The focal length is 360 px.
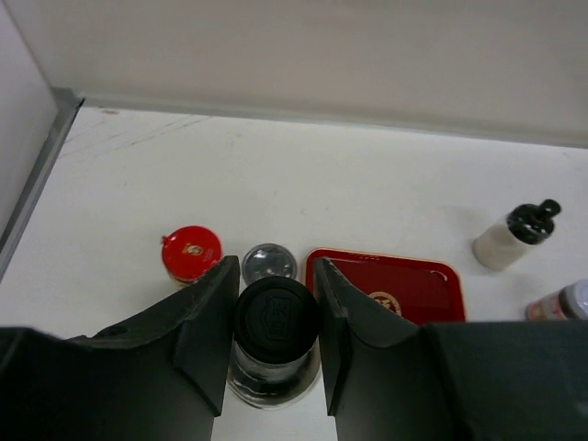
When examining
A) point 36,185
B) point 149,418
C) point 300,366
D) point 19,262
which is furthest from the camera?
point 36,185

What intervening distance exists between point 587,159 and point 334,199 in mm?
561

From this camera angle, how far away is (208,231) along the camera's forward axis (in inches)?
16.10

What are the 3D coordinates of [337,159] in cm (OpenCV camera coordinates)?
(9.3, -12.3, 66.4)

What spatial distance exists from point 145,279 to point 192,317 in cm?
46.7

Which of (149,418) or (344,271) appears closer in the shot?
(149,418)

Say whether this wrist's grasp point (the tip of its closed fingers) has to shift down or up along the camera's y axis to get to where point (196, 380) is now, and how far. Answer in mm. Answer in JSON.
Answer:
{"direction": "down", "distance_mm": 19}

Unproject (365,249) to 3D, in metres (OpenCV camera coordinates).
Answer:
(0.124, 0.038, 0.573)

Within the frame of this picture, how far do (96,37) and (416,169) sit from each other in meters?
0.612

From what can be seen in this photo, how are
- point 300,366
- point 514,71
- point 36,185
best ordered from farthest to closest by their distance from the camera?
point 514,71
point 36,185
point 300,366

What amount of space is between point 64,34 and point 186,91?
214mm

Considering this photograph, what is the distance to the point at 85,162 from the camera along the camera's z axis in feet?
1.988

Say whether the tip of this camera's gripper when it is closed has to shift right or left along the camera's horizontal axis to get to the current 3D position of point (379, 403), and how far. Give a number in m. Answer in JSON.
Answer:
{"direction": "right", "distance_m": 0.020}

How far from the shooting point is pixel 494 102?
2.267 feet

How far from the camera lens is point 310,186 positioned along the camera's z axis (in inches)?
24.62

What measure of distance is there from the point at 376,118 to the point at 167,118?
1.358 ft

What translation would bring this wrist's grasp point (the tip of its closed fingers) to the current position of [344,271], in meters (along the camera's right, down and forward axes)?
(0.093, 0.053, 0.397)

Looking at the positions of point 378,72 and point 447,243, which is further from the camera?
point 378,72

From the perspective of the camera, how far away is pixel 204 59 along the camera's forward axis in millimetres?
635

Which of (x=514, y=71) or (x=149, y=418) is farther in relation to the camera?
(x=514, y=71)

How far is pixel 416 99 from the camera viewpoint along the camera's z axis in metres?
0.698

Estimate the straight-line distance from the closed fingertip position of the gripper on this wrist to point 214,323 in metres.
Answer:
0.052

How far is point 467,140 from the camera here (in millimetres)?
728

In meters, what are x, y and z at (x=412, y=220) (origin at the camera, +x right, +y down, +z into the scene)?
(0.213, -0.008, 0.610)

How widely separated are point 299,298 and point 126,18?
0.633 m

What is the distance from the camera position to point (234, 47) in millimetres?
614

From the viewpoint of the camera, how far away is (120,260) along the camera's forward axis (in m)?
0.522
